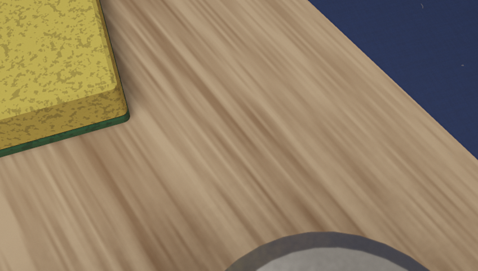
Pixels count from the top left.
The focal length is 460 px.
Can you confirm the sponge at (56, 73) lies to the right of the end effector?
no
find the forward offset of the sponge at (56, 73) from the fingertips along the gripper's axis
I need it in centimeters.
approx. 14.2 cm
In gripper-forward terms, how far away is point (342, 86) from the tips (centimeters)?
approx. 18.1 cm
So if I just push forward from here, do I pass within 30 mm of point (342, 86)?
no
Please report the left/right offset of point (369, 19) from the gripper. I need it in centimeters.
7.9 cm right
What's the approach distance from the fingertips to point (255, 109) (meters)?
approx. 0.167 m
